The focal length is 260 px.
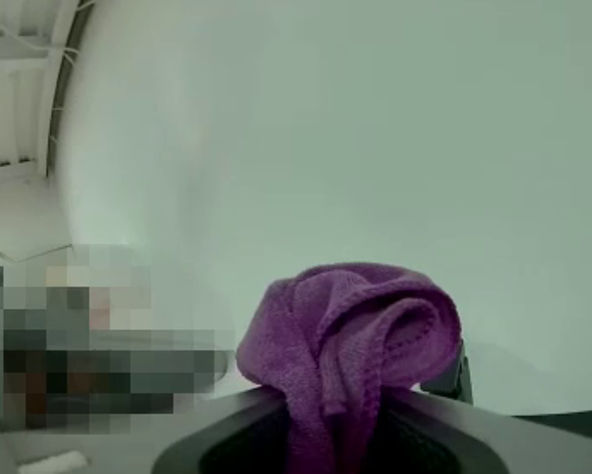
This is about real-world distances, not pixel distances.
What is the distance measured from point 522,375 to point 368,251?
0.324m

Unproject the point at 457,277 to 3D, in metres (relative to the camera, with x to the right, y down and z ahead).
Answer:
(0.227, 0.055, 0.317)

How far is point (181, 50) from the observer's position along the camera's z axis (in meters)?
0.590

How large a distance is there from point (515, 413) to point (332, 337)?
47.6 cm

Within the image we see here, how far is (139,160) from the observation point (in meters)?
0.845

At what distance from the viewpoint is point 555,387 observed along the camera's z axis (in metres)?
0.237

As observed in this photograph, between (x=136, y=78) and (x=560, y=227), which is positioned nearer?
(x=560, y=227)

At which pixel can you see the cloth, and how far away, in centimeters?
(349, 337), 8.9 centimeters

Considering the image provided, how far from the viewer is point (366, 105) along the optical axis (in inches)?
13.68

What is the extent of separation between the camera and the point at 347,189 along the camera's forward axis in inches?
15.67

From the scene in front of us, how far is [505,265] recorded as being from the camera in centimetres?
27.2

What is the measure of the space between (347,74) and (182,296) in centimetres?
82.5

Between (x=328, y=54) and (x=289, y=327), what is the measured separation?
1.373 ft

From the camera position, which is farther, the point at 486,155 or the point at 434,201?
the point at 434,201

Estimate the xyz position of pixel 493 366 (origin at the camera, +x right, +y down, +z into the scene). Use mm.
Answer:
(303, 203, 301)

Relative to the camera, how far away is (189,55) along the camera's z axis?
22.53 inches

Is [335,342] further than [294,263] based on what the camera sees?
No

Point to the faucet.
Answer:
(460, 376)

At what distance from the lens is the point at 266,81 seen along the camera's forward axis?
447mm
